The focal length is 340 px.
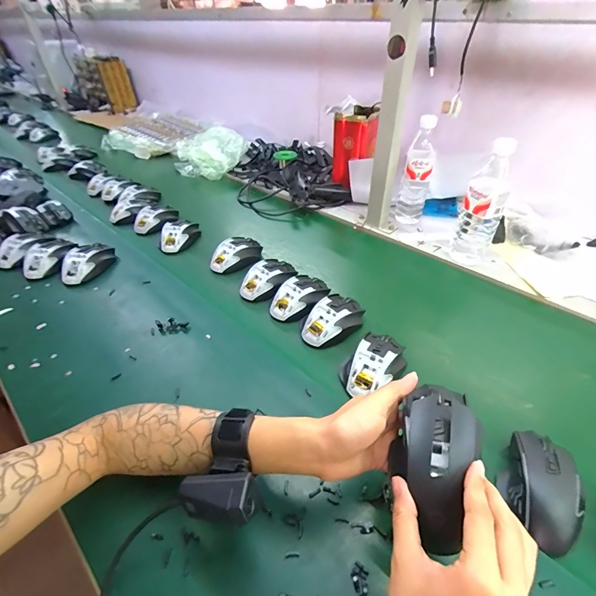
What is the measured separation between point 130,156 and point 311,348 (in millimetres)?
1145

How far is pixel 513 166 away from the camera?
778mm

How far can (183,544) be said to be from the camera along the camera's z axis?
324 mm

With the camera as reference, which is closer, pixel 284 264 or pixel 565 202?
pixel 284 264

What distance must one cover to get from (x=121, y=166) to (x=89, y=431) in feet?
3.894

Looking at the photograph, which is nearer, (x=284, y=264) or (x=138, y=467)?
(x=138, y=467)

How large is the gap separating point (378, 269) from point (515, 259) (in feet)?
0.956

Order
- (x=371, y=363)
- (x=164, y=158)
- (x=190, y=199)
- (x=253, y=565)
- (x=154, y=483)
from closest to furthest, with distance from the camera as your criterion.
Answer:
(x=253, y=565), (x=154, y=483), (x=371, y=363), (x=190, y=199), (x=164, y=158)

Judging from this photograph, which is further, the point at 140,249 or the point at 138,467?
the point at 140,249

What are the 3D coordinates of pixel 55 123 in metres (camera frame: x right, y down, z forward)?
(-1.236, -0.887, 1.717)

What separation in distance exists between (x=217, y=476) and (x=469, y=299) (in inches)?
26.90

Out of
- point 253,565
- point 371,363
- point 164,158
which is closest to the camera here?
point 253,565

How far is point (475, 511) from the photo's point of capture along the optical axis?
23.1 cm

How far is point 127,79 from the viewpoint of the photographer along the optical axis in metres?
1.646

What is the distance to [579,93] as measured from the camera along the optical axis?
0.654 meters

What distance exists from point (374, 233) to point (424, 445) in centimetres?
58.8

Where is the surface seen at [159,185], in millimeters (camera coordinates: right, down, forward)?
(-487, -393, 1181)

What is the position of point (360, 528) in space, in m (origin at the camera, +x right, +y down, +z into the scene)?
(0.062, 0.228, 0.333)

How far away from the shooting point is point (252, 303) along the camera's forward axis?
61.3 centimetres

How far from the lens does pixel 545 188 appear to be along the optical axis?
2.517 feet

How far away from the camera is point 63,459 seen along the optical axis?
0.971ft

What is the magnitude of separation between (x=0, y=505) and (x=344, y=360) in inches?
15.22

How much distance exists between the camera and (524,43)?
657 millimetres
